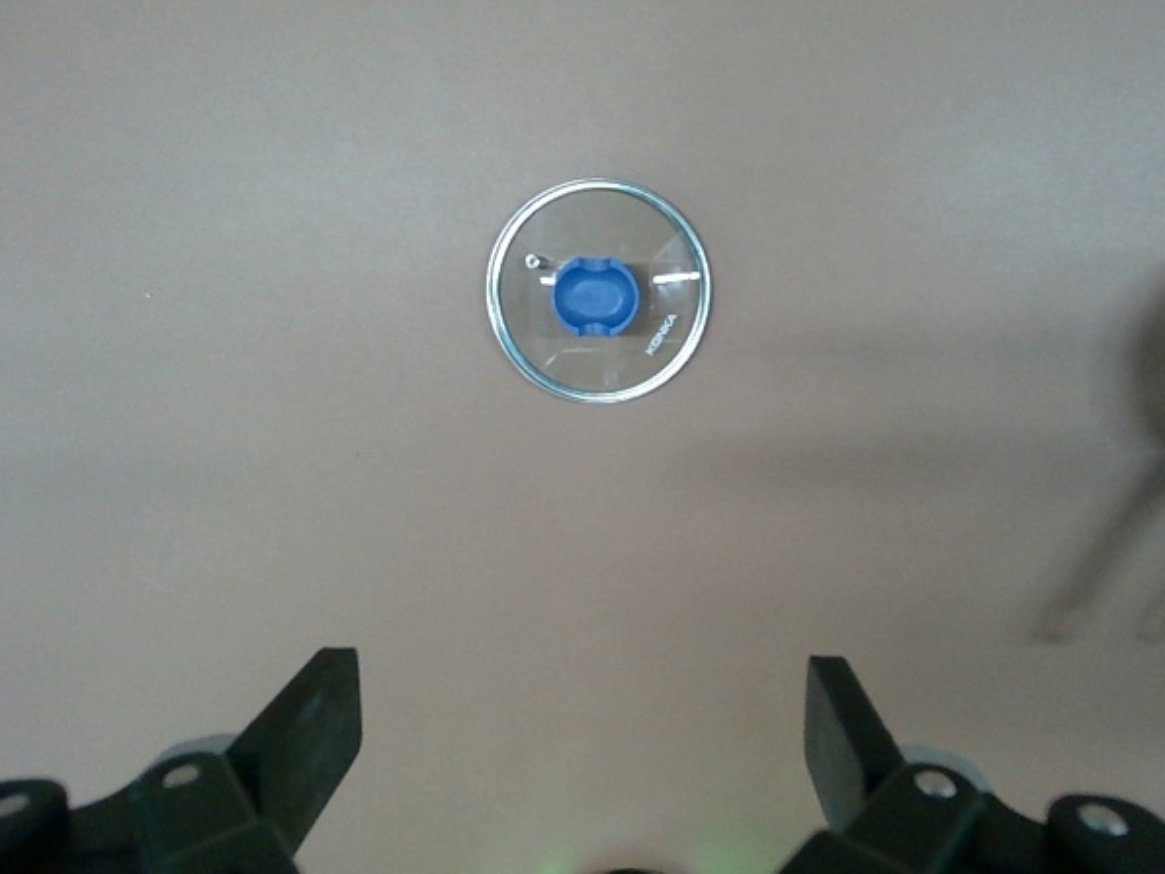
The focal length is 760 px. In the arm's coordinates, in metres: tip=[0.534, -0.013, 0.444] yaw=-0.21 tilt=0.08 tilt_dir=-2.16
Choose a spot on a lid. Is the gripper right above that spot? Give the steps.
Lid: pixel (597, 276)
Going straight down, the gripper lands at: (635, 400)
Offset right in the picture ≈ -0.025 m
Offset up in the picture ≈ 0.098 m
Picture right, in the arm's axes = (cos(yaw), sin(yaw)) = (cos(-0.21), sin(-0.21)) = (0.978, -0.208)
Picture up, in the arm's axes = (-sin(yaw), cos(yaw)) = (0.208, 0.978)
Move = offset right × picture right + offset up × picture up = -0.025 × (0.978, -0.208) + 0.098 × (0.208, 0.978) = (-0.004, 0.101) m
New position = tip + move = (0.534, -0.013) + (-0.004, 0.101) = (0.530, 0.088) m
Distance to move = √((-0.004)² + 0.101²) = 0.101 m
Lined up (within 0.02 m)? 0.101 ≥ 0.02, so no
